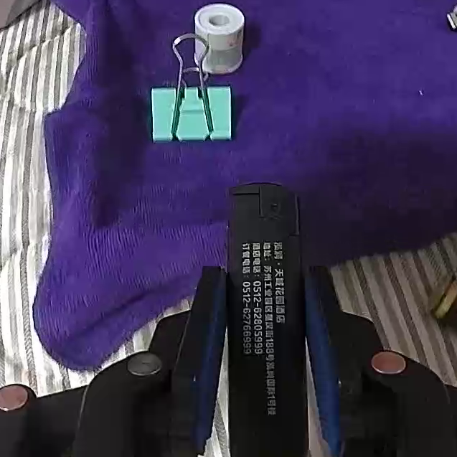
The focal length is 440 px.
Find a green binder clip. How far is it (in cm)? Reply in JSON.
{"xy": [192, 112], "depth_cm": 22.4}
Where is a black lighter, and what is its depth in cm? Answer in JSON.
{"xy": [266, 315], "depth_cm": 11.2}
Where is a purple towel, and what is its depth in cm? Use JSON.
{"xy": [342, 99], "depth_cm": 25.6}
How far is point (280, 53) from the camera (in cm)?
27.3
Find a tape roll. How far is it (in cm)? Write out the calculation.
Pixel: (219, 37)
Edges: (196, 39), (243, 39)
Apparent span = 243 − 196 = 47 px
Physical span ≈ 2.7 cm
Distance from the camera = focal length × physical span / apparent span = 440 × 2.7 / 47 = 25.3 cm
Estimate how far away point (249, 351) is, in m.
0.108
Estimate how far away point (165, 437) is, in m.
0.064
